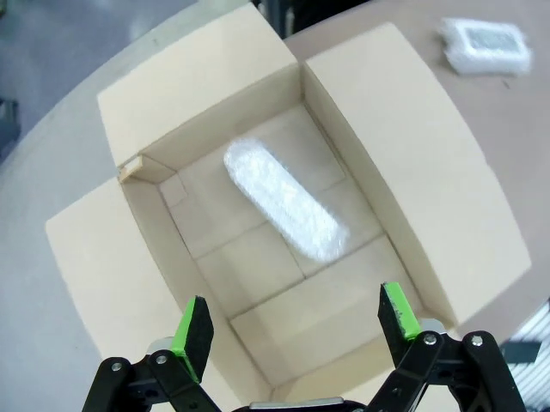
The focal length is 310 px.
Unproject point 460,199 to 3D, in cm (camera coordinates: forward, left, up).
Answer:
(28.9, -19.6, 1.0)

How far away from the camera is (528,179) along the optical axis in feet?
1.252

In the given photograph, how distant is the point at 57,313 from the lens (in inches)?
53.91

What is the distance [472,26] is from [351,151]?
0.308m

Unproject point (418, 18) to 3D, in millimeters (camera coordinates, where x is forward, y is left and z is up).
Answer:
(413, -242, 320)

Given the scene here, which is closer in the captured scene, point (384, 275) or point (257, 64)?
point (257, 64)

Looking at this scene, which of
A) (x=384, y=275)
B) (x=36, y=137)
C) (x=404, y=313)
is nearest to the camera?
(x=404, y=313)

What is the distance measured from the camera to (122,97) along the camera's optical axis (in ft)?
1.112

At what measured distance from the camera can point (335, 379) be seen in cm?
33.8

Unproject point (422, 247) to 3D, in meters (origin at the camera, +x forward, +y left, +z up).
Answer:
(0.293, -0.152, -0.040)

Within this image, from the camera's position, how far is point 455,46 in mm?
363

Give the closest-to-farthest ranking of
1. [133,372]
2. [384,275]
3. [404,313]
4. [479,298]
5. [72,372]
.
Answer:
[133,372], [404,313], [479,298], [384,275], [72,372]

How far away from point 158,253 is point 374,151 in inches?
10.18

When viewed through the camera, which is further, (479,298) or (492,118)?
(492,118)

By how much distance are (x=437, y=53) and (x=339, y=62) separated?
0.233 m

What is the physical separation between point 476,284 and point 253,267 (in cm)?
28.0

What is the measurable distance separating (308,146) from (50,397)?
2.224 meters

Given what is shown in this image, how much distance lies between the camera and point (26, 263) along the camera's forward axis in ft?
4.615

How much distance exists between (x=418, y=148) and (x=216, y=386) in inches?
13.27

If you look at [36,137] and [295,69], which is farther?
[36,137]

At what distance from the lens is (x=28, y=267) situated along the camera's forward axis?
140.4 centimetres

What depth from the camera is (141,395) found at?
0.285 ft

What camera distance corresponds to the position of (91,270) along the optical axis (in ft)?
1.014
